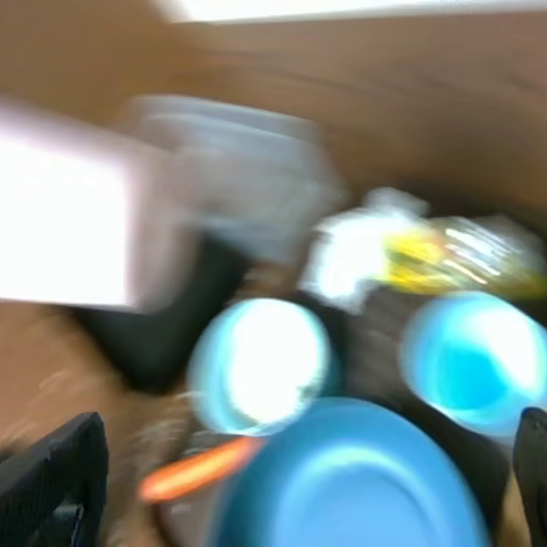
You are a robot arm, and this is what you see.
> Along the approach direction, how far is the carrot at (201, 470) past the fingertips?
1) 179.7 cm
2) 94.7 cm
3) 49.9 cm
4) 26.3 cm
4)
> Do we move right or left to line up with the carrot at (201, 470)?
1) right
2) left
2)
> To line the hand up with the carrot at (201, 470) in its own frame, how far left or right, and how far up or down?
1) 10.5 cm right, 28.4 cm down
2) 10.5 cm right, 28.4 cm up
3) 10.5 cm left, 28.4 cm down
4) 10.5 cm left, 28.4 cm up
3)
